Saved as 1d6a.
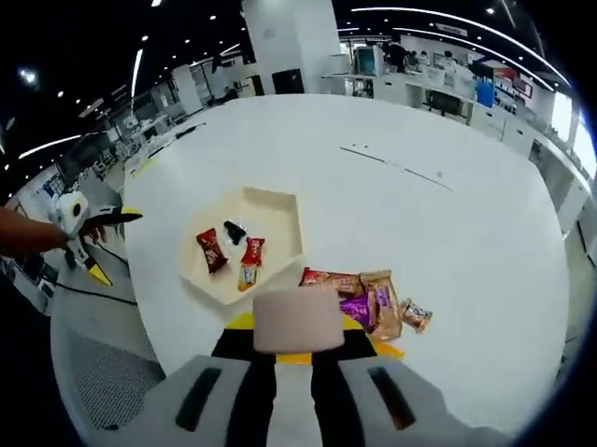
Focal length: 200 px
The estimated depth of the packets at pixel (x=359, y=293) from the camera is 21.3cm.
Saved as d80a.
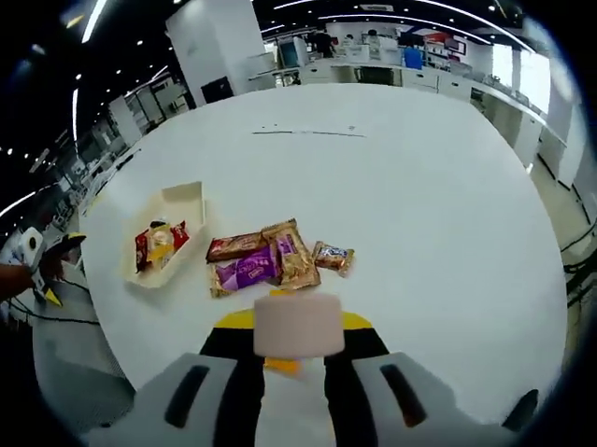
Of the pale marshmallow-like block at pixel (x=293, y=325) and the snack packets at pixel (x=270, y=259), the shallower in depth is the pale marshmallow-like block.
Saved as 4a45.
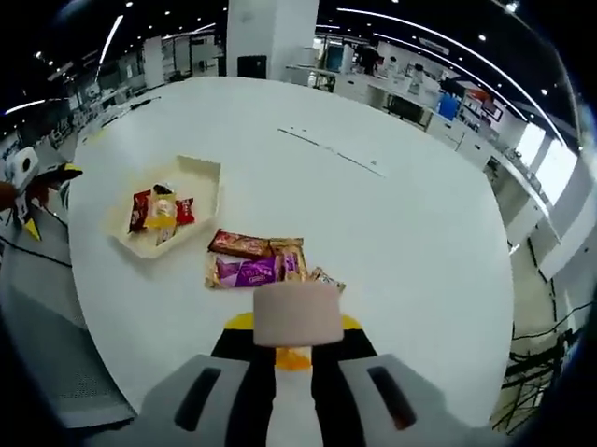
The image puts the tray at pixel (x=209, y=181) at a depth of 30.9cm.
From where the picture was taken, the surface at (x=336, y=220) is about 29.3cm away.
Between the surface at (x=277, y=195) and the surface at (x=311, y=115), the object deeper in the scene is the surface at (x=311, y=115).
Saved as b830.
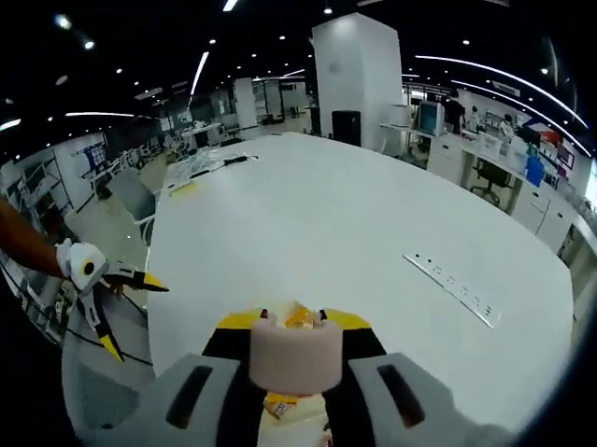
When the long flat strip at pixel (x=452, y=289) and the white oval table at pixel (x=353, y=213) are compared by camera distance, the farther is the white oval table.
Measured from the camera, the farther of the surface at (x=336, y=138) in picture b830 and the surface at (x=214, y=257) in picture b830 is the surface at (x=336, y=138) in picture b830.
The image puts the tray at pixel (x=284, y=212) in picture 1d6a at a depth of 33.2cm.
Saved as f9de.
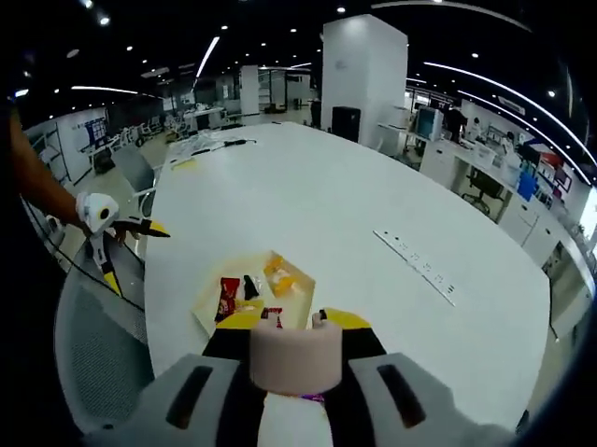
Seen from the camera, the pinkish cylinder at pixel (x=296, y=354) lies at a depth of 5.4cm.
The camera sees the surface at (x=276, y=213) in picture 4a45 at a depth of 28.8cm.
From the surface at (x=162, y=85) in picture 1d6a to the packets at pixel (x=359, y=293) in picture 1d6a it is 693.1cm.
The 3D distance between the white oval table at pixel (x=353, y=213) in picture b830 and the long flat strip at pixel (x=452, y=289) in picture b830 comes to 34.4cm.
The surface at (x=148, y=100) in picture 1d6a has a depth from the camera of 373.9cm.
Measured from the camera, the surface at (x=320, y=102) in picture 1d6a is 85.6cm away.
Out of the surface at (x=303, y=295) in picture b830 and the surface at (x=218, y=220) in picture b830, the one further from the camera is the surface at (x=218, y=220) in picture b830.
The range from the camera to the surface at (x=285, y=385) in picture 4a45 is 14.6cm.
